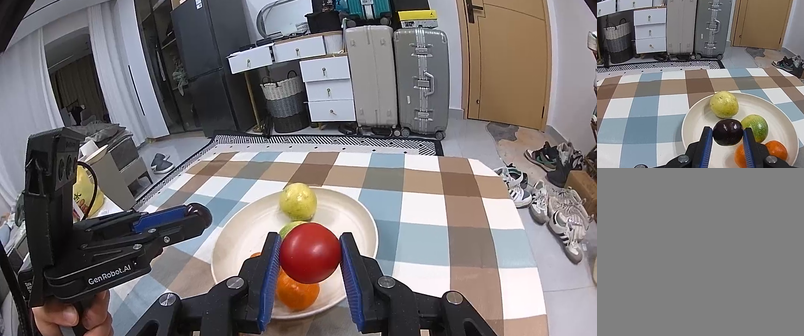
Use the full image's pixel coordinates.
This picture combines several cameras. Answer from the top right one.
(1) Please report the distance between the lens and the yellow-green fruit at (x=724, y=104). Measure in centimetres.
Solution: 27.7 centimetres
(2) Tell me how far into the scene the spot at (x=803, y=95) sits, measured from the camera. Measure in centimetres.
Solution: 39.7 centimetres
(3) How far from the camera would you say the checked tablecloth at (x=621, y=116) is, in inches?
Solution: 12.0 inches
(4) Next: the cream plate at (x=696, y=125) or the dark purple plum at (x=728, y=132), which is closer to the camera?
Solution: The dark purple plum
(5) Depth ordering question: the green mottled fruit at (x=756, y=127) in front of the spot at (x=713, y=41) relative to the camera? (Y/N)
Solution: Y
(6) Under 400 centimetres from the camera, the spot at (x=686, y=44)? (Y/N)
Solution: Y
